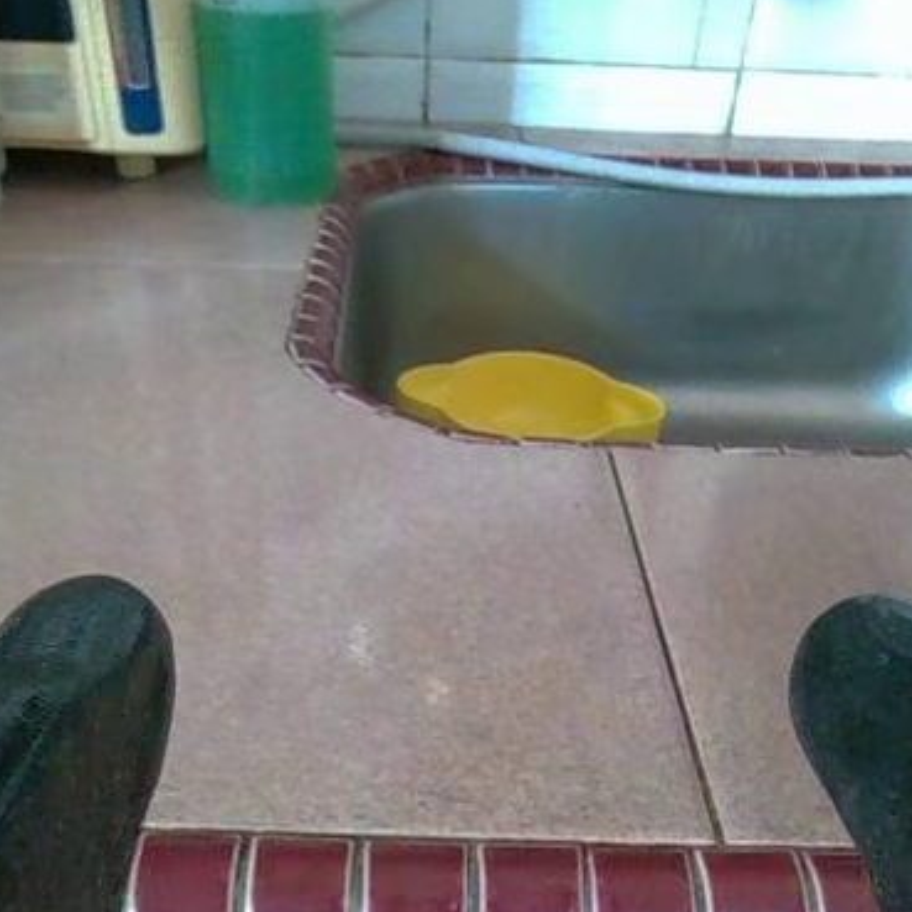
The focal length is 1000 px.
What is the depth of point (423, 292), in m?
0.559
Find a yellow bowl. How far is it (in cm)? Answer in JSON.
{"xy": [512, 394], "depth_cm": 55.0}
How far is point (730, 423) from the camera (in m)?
0.616
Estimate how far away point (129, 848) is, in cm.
9.1
